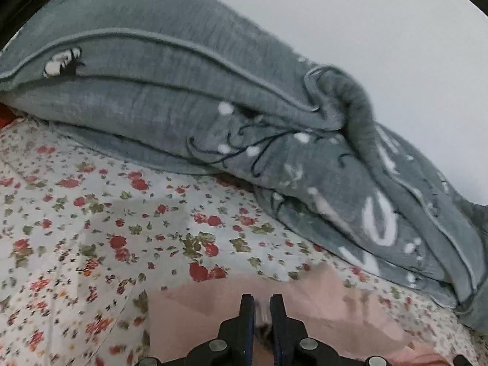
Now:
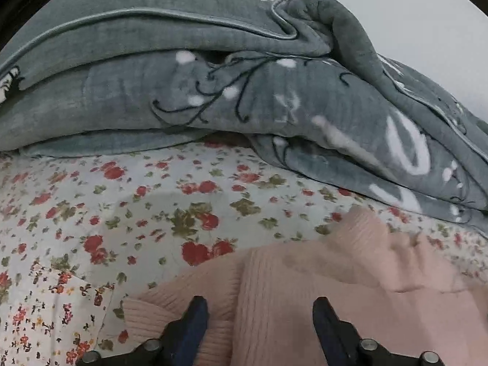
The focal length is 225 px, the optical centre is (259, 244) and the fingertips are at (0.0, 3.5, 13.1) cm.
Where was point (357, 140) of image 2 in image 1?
[338, 211]
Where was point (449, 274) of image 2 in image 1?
[391, 329]
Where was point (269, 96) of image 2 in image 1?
[281, 162]
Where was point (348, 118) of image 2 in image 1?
[336, 194]
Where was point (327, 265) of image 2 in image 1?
[293, 302]
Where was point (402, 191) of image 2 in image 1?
[366, 256]
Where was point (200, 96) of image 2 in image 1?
[228, 146]
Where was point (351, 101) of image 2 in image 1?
[341, 180]
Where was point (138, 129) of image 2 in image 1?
[168, 152]
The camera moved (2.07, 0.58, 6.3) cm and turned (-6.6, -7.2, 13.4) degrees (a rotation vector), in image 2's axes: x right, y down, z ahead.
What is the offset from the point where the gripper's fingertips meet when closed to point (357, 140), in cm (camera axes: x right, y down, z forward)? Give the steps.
In image 1: (338, 211)
Lens distortion: too large to triangulate
Depth by eye: about 20.2 cm
Right of the camera: about 10.3 cm
Down from the camera: about -11.0 cm
Offset = (right, down, depth) - fingertips = (10.3, -11.0, 20.2) - (0.0, 3.5, 13.1) = (10.3, -14.5, 7.1) cm
Between the fingers? no
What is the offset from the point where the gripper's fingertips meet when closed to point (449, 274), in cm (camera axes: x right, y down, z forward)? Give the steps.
In image 1: (391, 329)
Lens distortion: too large to triangulate
Depth by eye: about 19.4 cm
Right of the camera: about 22.4 cm
Down from the camera: about 3.5 cm
Offset = (right, down, depth) - fingertips = (22.4, 3.5, 19.4) - (0.0, 3.5, 13.1) = (22.4, 0.0, 6.3) cm
Between the fingers? no
